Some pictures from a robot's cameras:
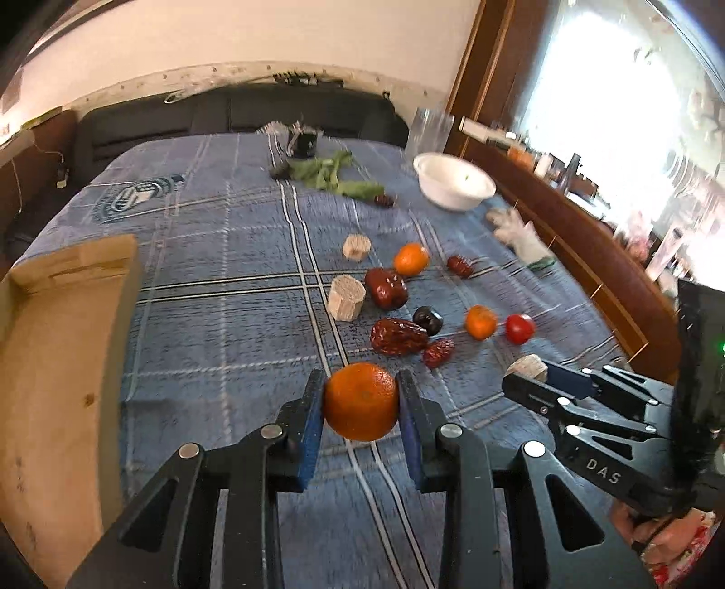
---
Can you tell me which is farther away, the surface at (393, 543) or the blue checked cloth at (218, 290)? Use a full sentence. Of the two, the surface at (393, 543) and the blue checked cloth at (218, 290), the farther is the blue checked cloth at (218, 290).
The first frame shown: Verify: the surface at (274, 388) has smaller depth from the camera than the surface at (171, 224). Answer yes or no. yes
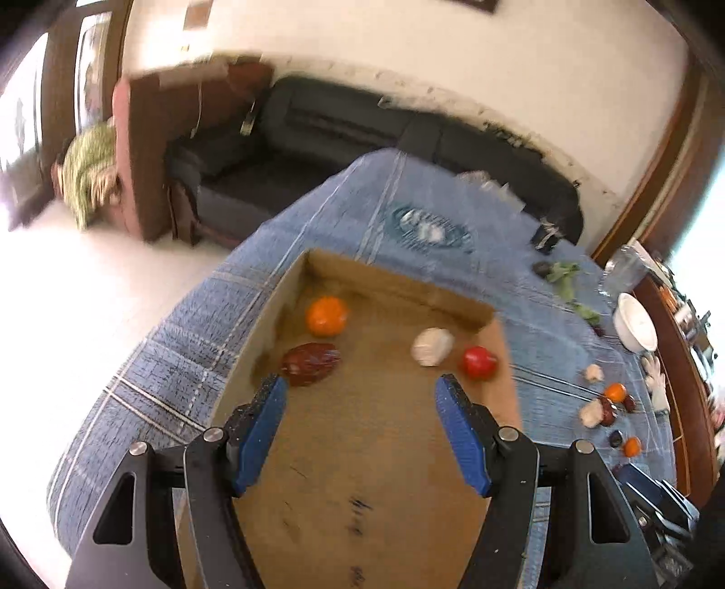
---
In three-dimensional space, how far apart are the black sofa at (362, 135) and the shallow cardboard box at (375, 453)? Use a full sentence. Measured in 3D, the distance from the black sofa at (362, 135) to the shallow cardboard box at (375, 453) is 136.5 cm.
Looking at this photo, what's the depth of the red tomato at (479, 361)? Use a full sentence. The image puts the red tomato at (479, 361) at a depth of 23.3 cm.
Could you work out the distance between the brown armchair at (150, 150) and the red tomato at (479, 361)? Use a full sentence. The estimated distance from the red tomato at (479, 361) to the brown armchair at (150, 150) is 142.2 cm.
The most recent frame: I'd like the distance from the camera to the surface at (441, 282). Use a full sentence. The distance from the camera to the surface at (441, 282) is 32.8 cm.
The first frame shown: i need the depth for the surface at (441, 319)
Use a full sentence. Looking through the camera, the surface at (441, 319) is about 22.6 cm away.
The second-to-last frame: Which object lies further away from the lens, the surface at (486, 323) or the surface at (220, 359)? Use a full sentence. Depth comparison of the surface at (486, 323) and the surface at (220, 359): the farther is the surface at (486, 323).
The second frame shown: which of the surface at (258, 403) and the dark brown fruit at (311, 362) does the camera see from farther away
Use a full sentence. When the surface at (258, 403) and the dark brown fruit at (311, 362) are compared by camera distance, the farther is the dark brown fruit at (311, 362).
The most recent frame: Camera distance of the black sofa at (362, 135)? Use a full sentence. The distance from the camera to the black sofa at (362, 135) is 117.7 cm.
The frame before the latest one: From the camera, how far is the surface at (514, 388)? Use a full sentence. From where the picture was taken, the surface at (514, 388) is about 15.5 cm away.
